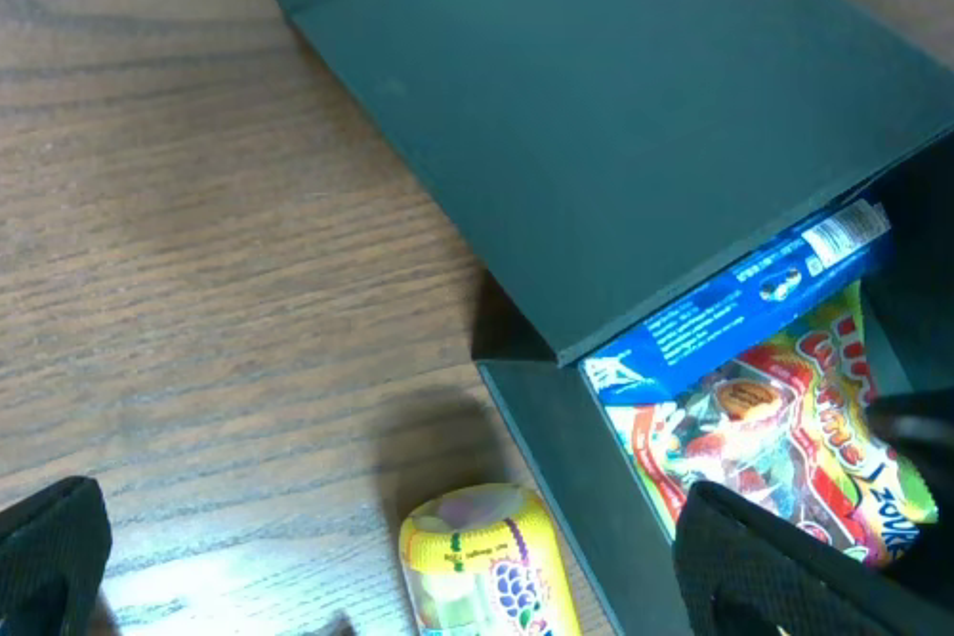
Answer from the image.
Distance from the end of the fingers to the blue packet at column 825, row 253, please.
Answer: about 21.6 centimetres
